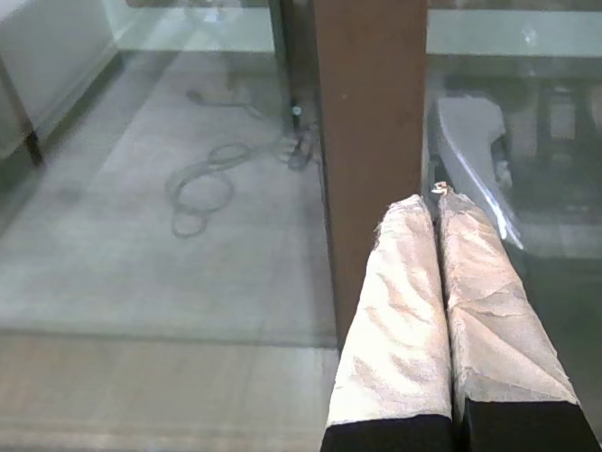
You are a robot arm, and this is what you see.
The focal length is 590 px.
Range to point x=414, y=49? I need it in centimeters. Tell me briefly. Point x=414, y=49 is at a depth of 43.1 centimeters.
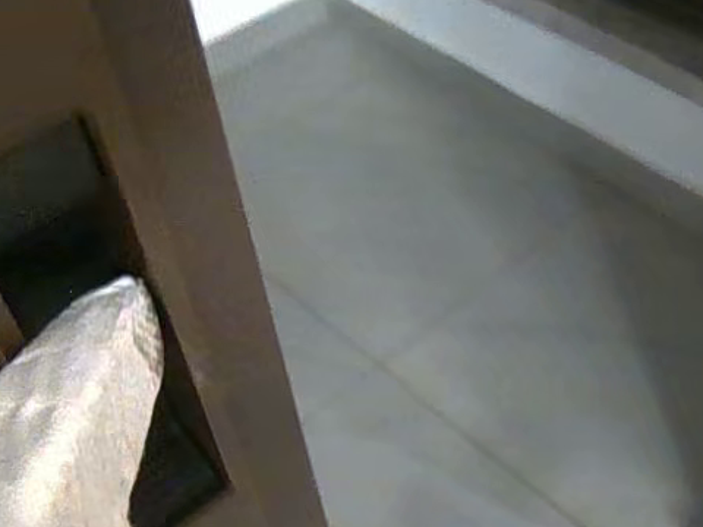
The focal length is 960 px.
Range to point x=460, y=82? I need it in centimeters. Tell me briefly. Point x=460, y=82 is at a depth of 196.5 centimeters.
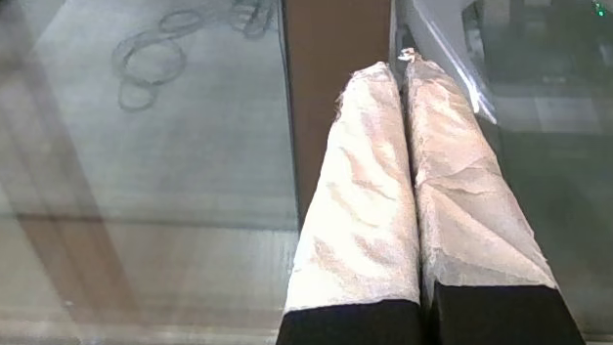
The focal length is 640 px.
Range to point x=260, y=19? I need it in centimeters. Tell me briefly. Point x=260, y=19 is at a depth of 53.0 centimeters.
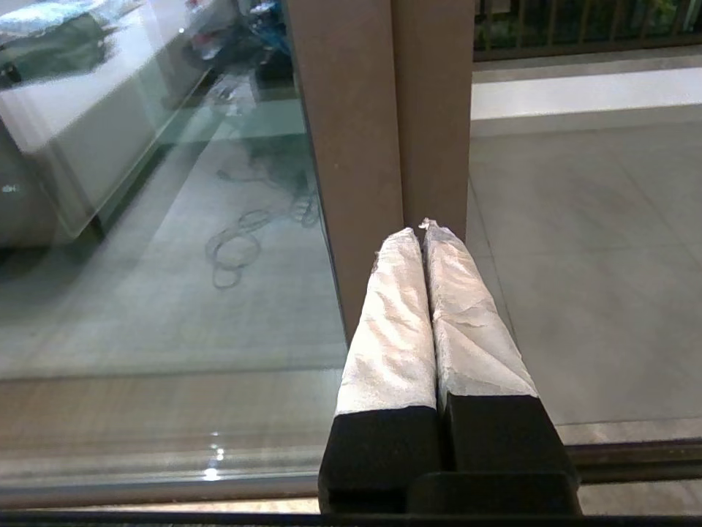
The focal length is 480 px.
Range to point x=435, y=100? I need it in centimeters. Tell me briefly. Point x=435, y=100 is at a depth of 45.7 centimeters.
